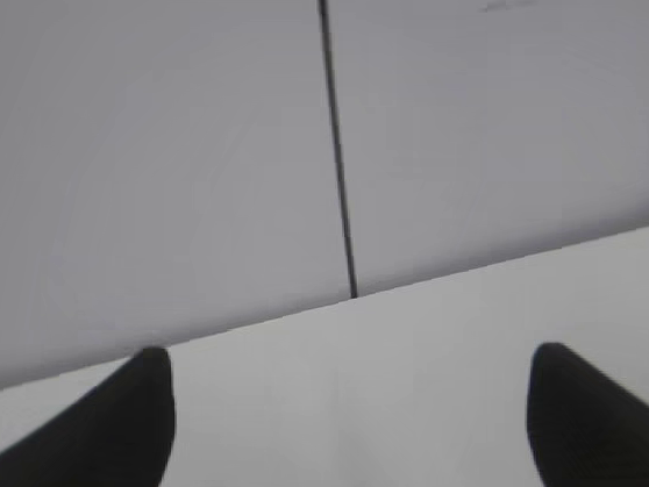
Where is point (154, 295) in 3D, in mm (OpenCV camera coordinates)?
(-152, 46, 519)

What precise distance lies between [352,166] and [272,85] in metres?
0.101

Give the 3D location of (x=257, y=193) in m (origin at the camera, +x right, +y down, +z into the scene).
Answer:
(-0.056, -0.042, 0.476)

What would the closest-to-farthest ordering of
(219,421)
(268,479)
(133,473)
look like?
1. (133,473)
2. (268,479)
3. (219,421)

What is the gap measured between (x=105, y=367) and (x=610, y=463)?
18.07 inches

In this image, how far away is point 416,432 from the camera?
1.285 ft

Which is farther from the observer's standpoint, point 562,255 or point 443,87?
point 562,255

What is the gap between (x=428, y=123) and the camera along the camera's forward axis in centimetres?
47.0

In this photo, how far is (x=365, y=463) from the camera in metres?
0.378

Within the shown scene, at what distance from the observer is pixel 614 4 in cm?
43.7

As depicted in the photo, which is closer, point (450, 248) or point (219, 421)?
point (219, 421)

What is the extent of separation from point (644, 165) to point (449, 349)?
0.268m

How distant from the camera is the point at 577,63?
1.513 ft

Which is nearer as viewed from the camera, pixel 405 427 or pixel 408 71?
pixel 405 427

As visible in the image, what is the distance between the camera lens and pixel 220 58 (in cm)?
40.2

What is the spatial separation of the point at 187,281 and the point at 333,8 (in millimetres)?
265

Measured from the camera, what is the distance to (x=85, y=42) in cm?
38.0

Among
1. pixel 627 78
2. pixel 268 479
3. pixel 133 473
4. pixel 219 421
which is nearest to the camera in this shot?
pixel 133 473

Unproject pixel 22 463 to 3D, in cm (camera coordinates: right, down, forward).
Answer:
(-4.1, 3.0, 8.0)

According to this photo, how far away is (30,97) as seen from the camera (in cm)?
39.5

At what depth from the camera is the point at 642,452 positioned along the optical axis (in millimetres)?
79

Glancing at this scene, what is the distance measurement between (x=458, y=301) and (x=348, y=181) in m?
0.141

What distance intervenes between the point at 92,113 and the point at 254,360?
22.3 cm
